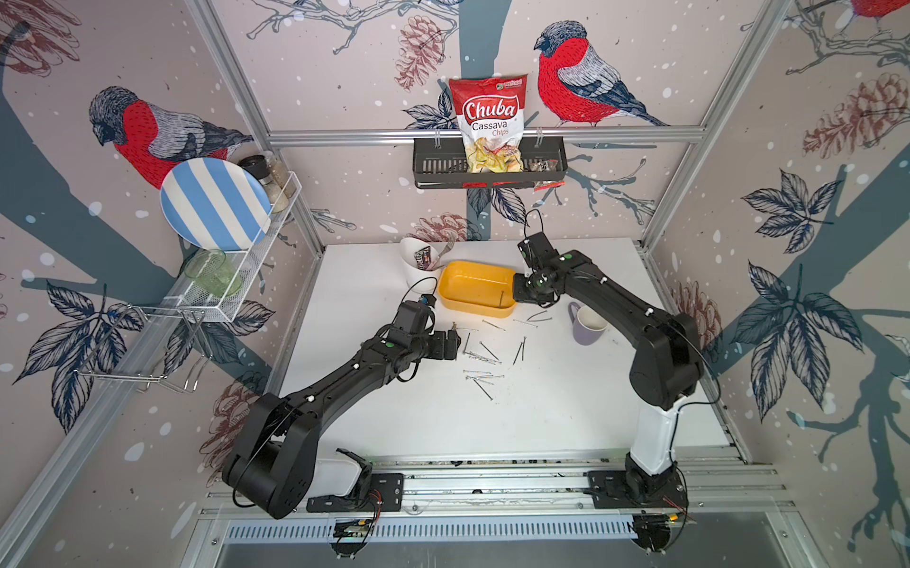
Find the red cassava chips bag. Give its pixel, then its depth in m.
(490, 109), 0.813 m
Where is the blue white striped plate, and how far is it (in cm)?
(217, 204), 74.6 cm
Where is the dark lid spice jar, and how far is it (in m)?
(258, 164), 0.809 m
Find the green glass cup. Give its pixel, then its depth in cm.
(211, 267), 70.3 cm
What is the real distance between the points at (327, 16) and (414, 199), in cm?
52.1
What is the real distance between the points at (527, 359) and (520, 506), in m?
0.347
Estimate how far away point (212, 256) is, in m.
0.712
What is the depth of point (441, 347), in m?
0.779
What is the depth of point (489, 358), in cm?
96.3
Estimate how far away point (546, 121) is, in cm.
96.2
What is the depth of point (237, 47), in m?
0.797
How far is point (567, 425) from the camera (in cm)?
84.7
